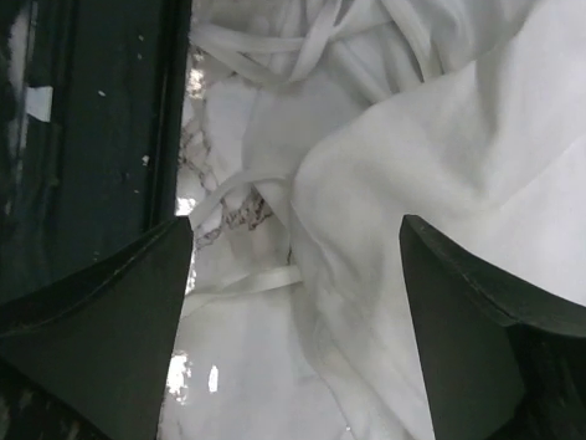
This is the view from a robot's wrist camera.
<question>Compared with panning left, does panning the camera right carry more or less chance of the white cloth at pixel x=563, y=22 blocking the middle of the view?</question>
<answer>more</answer>
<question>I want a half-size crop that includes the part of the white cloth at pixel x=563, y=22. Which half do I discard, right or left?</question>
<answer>left</answer>
